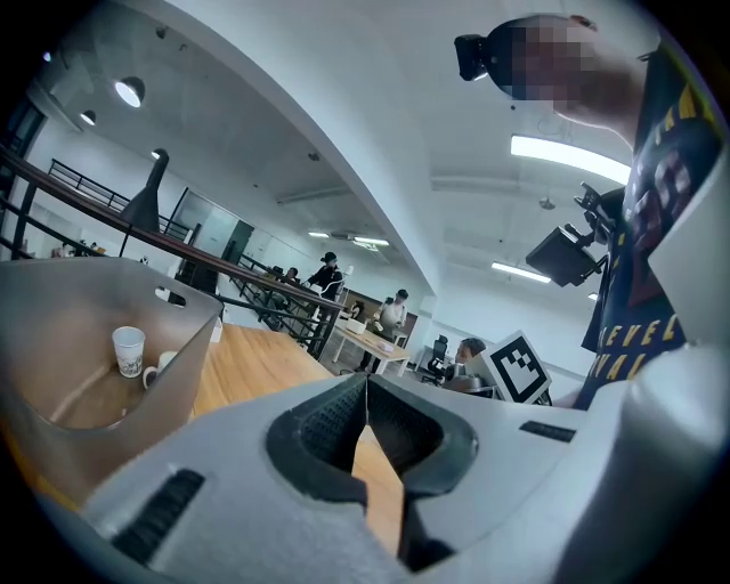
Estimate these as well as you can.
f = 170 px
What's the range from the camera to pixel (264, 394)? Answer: 0.404 m
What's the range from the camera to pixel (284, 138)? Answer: 2.489 m
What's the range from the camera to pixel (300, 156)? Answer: 2.941 m
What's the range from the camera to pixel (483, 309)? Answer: 3.801 m
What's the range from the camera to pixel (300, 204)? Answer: 5.063 m
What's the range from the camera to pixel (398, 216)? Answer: 2.075 m
